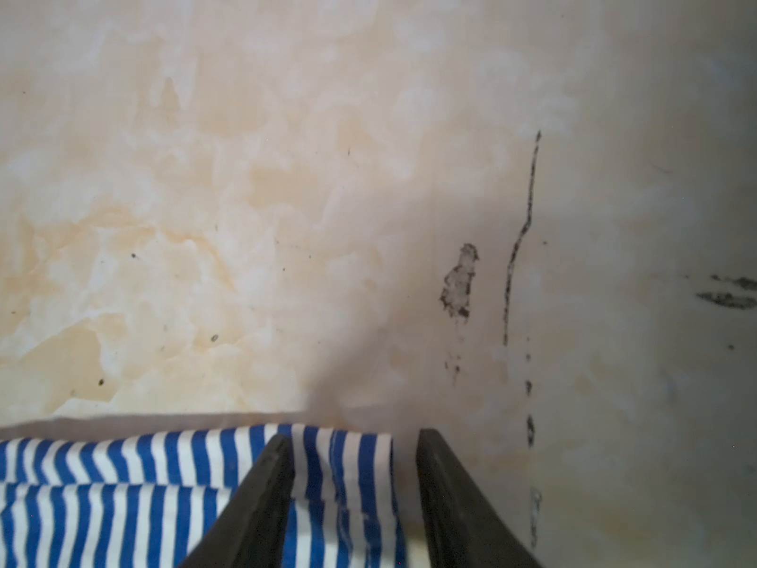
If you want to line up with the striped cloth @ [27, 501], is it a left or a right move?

Should be left.

